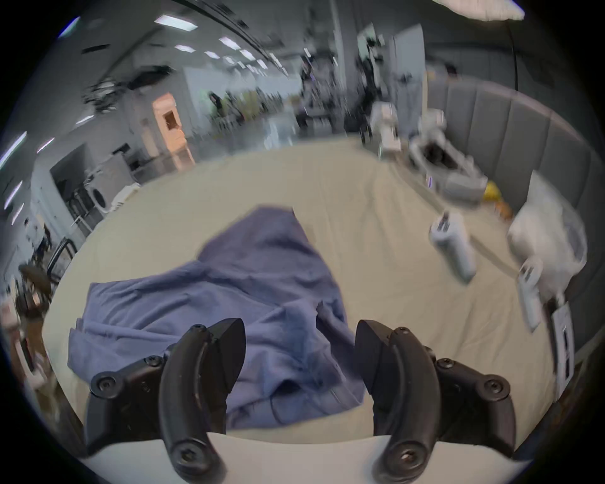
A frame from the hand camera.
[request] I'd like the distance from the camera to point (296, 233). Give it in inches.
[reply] Approximately 10.9 in
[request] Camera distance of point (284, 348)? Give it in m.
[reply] Approximately 0.177 m
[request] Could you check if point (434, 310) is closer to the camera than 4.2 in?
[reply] No
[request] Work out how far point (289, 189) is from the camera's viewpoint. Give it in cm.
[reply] Approximately 42.9 cm
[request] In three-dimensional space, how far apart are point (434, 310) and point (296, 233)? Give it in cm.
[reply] Approximately 23.2 cm
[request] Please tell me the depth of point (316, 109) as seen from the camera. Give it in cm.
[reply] Approximately 294.2 cm
